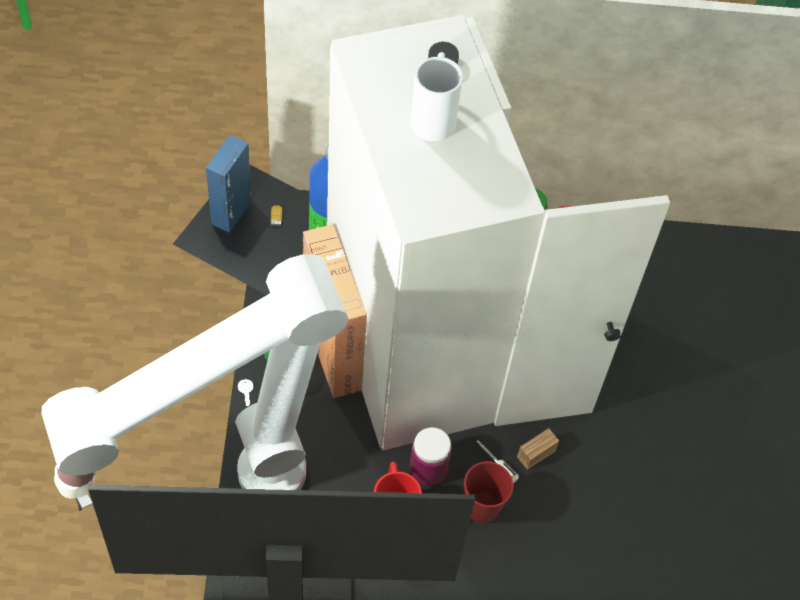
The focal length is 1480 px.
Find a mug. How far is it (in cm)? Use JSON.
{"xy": [436, 98], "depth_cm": 209.9}
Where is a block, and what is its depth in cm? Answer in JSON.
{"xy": [538, 448], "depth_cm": 265.7}
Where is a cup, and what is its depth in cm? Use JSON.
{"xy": [488, 489], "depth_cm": 263.9}
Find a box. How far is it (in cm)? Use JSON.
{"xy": [229, 183], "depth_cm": 278.1}
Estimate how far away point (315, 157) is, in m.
3.262
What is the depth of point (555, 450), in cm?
270.0
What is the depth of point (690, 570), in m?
2.601
